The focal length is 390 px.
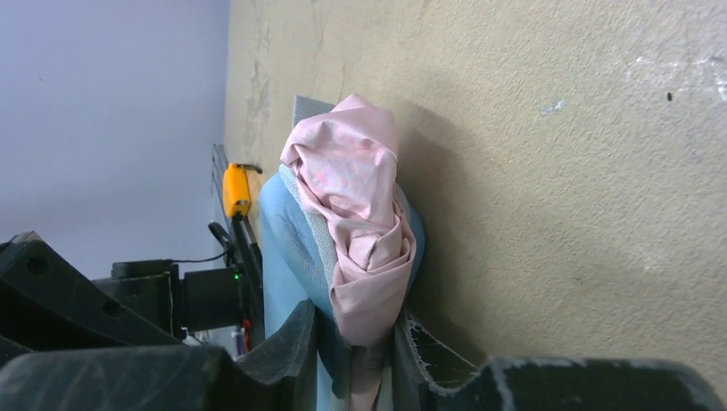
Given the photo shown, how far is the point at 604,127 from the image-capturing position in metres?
0.09

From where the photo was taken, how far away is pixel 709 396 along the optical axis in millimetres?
30

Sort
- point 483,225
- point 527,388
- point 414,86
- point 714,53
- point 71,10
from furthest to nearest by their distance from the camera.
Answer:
1. point 71,10
2. point 414,86
3. point 483,225
4. point 714,53
5. point 527,388

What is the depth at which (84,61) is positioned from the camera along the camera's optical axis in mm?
488

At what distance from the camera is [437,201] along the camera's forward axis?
14.4 cm

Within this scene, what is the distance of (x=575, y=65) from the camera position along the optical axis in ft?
0.31

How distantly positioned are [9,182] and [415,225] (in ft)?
2.08

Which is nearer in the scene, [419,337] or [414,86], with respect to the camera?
[419,337]

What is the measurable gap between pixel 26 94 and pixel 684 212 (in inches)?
25.46

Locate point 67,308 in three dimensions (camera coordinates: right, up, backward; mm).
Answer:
(-119, -41, -153)

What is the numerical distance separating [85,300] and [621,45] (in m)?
0.20

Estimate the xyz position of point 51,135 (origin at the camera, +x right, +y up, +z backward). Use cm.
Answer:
(-41.8, 9.4, -51.4)

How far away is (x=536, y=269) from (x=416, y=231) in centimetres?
4.3

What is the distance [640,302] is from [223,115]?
600 millimetres

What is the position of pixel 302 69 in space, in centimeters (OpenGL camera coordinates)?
(-4.2, 9.3, -26.6)

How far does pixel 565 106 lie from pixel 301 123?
74mm

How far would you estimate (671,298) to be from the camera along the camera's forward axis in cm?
7.8

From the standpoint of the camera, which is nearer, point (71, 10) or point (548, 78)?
point (548, 78)

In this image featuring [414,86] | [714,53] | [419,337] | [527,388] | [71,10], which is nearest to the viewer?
[527,388]

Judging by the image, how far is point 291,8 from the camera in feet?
0.93

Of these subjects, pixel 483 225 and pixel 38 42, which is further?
pixel 38 42

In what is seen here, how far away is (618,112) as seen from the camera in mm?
86

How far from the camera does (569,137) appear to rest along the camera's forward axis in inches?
3.80
